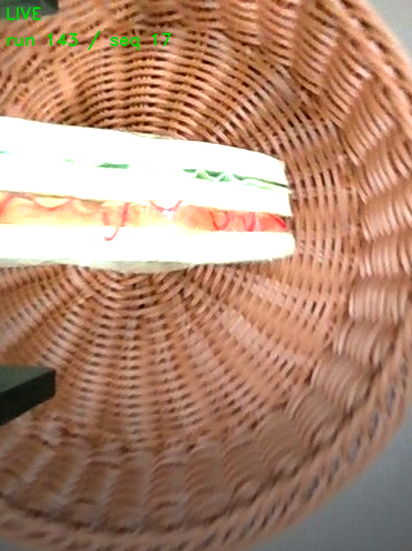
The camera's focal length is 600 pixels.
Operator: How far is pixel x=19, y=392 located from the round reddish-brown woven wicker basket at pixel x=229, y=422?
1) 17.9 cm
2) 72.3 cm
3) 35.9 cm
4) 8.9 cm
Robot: 1
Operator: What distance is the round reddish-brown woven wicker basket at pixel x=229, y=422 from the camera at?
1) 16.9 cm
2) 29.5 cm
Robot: 2
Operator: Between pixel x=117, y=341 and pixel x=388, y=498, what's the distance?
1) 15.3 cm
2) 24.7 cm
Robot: 1
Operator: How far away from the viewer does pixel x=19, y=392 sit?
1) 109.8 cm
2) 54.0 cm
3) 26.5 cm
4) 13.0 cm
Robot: 4
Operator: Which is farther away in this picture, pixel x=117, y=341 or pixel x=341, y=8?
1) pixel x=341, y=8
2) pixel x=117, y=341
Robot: 2
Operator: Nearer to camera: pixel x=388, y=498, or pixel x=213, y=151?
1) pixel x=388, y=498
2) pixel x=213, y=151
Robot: 2
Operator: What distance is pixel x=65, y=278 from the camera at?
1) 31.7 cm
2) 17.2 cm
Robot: 1
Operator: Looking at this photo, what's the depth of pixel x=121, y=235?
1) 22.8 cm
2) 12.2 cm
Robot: 1
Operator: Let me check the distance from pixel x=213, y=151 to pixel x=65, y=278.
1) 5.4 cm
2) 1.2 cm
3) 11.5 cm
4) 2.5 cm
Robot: 3
